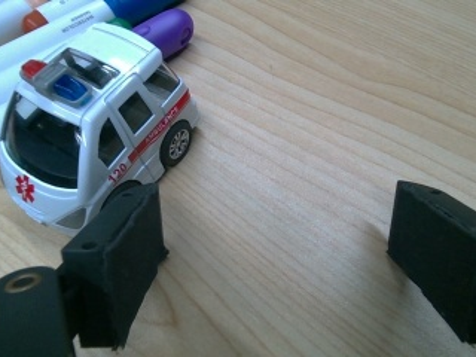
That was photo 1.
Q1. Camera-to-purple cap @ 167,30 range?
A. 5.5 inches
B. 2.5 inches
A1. A

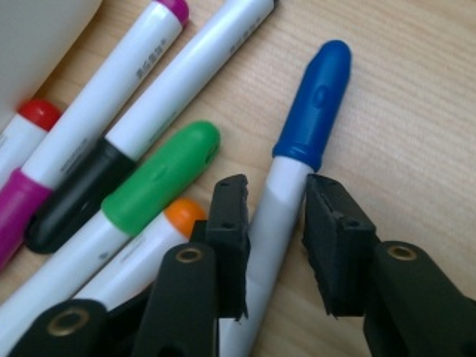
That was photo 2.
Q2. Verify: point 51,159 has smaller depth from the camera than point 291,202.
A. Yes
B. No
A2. B

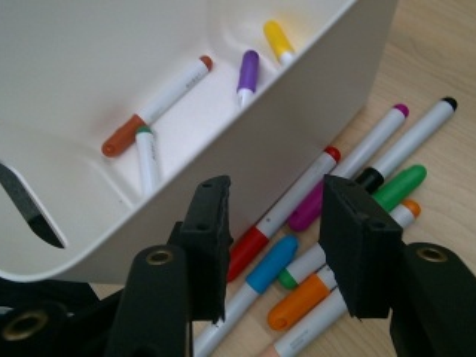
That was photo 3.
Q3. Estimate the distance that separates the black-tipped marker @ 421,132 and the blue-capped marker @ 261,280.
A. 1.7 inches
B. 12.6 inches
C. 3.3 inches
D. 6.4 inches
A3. D

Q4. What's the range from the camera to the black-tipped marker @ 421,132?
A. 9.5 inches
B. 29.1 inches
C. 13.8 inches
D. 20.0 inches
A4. A

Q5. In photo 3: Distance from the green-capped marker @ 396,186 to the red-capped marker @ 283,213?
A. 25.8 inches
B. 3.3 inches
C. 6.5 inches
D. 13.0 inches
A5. B

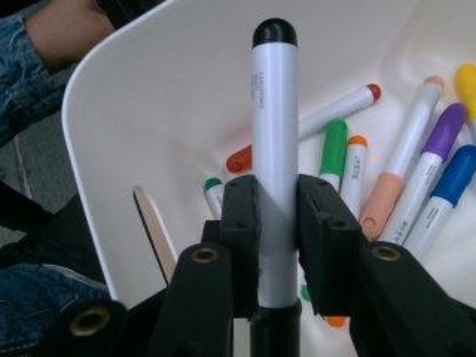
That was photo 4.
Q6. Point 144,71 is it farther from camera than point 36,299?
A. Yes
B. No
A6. B

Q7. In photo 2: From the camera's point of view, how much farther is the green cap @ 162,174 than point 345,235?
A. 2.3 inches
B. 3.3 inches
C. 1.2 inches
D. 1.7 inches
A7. D

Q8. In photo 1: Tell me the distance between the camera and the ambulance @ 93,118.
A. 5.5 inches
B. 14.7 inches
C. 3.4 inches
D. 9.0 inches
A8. C

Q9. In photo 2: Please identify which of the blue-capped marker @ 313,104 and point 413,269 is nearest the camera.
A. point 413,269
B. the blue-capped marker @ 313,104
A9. A

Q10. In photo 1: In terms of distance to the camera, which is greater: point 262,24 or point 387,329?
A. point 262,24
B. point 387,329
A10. A

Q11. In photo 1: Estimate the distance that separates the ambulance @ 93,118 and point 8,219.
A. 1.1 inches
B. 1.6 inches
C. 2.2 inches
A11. C

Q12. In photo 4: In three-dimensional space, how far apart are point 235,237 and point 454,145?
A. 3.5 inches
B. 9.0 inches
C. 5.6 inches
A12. B

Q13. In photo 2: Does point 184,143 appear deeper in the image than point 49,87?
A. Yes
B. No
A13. B

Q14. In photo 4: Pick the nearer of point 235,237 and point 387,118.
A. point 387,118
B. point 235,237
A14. B

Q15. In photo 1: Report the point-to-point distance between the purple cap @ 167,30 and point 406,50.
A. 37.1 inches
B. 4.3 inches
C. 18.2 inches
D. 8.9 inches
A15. B

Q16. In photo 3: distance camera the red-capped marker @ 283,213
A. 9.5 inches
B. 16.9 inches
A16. A

